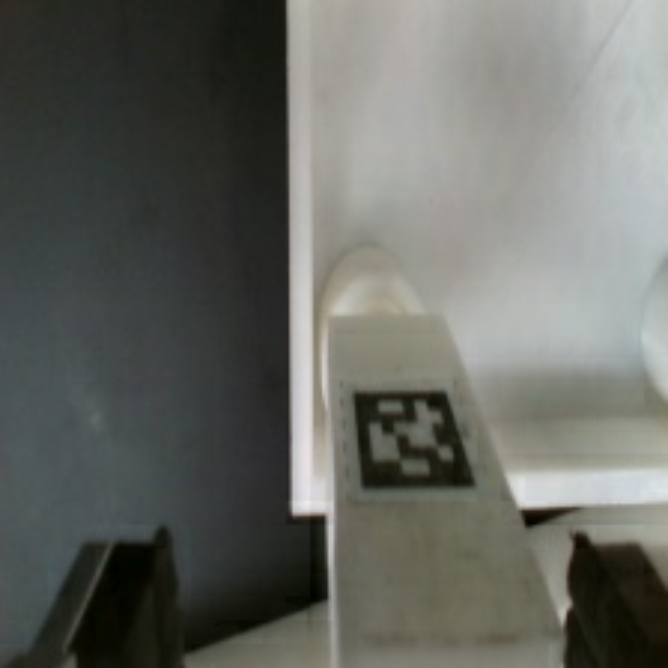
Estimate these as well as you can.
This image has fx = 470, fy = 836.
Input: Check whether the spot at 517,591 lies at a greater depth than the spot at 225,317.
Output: no
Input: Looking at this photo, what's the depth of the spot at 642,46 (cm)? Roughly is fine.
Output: 15 cm
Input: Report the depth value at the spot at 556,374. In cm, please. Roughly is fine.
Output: 17 cm
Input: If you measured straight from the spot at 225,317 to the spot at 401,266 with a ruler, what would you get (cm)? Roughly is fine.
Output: 6 cm
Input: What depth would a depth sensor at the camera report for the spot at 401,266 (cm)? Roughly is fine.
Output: 16 cm
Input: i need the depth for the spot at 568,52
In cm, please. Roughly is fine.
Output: 15 cm
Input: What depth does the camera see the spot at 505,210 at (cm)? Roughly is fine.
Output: 16 cm
